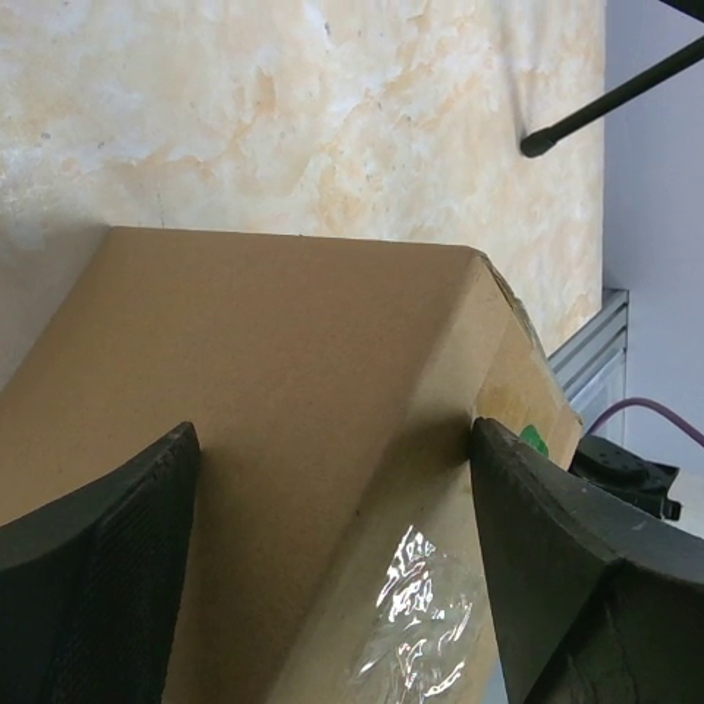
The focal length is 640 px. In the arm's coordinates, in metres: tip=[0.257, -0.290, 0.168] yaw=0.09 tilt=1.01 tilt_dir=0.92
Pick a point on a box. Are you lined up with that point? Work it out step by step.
Box: pixel (329, 348)
Spot straight below the gripper: (337, 434)
Error right in the picture ~ 0.001 m
Error up in the picture ~ 0.019 m
Picture right, in the arm's axes = (cos(yaw), sin(yaw)) = (cos(0.09), sin(0.09)) = (0.996, 0.090)
Picture up, in the arm's axes = (-sin(yaw), cos(yaw)) = (-0.090, 0.996)
Move = error right * picture right + error up * picture up = 0.001 * (0.996, 0.090) + 0.019 * (-0.090, 0.996) = (-0.001, 0.019) m
Target = tip + move = (0.257, -0.290) + (-0.001, 0.019) = (0.256, -0.271) m
Length of the move = sqrt((-0.001)**2 + 0.019**2) = 0.019 m
Lined up (within 0.02 m)? 0.019 < 0.02, so yes
